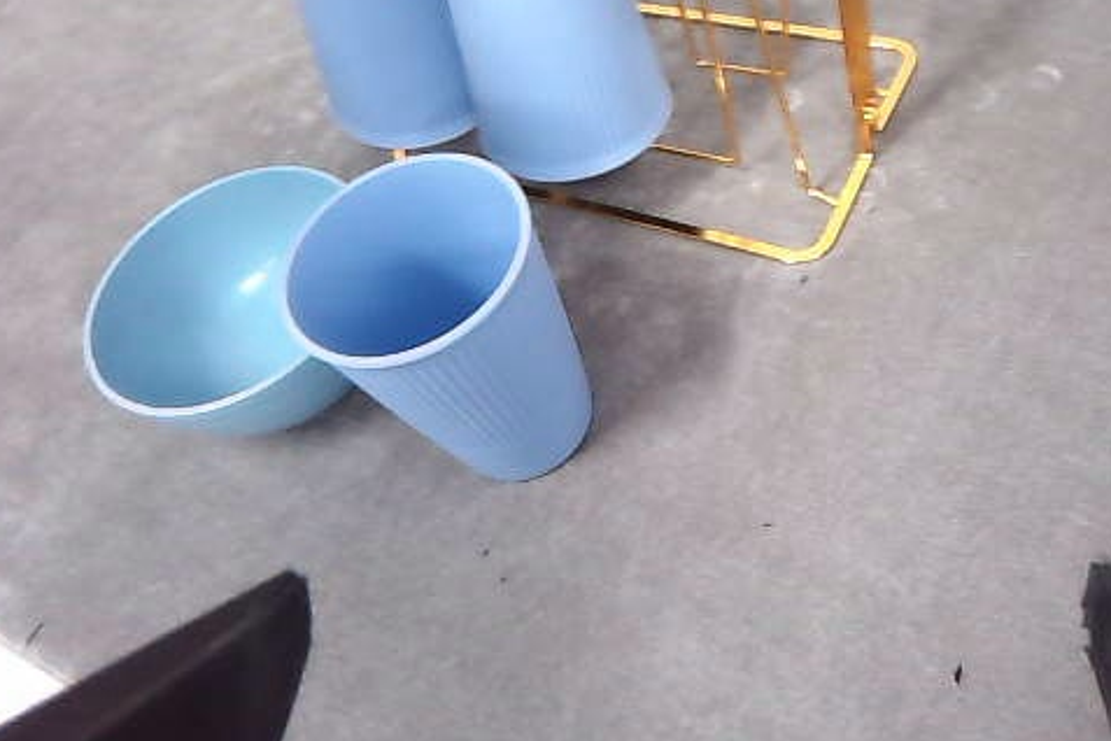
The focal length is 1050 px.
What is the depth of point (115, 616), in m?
0.408
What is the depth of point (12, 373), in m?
0.495
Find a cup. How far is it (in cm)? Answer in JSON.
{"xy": [422, 290], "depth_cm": 37.8}
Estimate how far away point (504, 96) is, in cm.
40.2
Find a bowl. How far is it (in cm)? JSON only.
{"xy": [189, 343], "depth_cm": 44.8}
